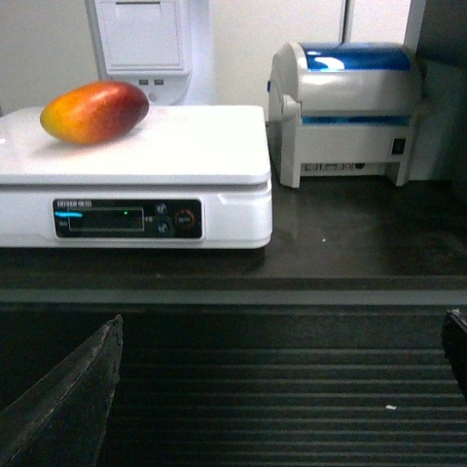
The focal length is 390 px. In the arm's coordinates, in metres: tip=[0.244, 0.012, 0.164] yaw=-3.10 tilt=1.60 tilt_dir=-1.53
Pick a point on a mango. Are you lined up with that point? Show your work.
Mango: at (95, 111)
Where the gripper would land if it went straight down: below the picture
Offset right in the picture ≈ -0.155 m
Offset up in the picture ≈ 0.313 m
Picture right, in the arm's axes = (cos(yaw), sin(yaw)) = (cos(-3.10), sin(-3.10)) = (-0.999, -0.042)
Picture up, in the arm's axes = (-sin(yaw), cos(yaw)) = (0.042, -0.999)
Move = offset right × picture right + offset up × picture up = -0.155 × (-0.999, -0.042) + 0.313 × (0.042, -0.999) = (0.168, -0.306) m
Goal = tip + move = (0.244, 0.012) + (0.168, -0.306) = (0.412, -0.294) m
Distance to move = √(0.168² + (-0.306)²) = 0.349 m
Lined up (within 0.02 m)? 0.349 ≥ 0.02, so no
